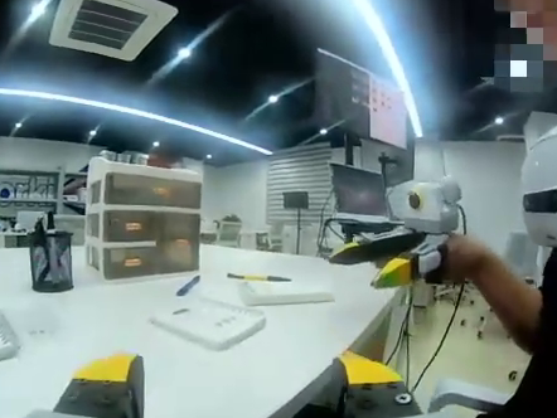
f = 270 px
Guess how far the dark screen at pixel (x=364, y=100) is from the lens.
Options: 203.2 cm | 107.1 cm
107.1 cm
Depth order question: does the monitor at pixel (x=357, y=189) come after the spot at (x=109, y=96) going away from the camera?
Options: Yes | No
No
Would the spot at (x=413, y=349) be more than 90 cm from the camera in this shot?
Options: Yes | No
Yes
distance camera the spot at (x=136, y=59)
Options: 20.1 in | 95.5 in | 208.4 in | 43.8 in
95.5 in
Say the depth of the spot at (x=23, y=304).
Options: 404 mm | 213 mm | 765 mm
213 mm
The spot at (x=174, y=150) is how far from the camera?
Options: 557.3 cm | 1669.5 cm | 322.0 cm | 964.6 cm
557.3 cm
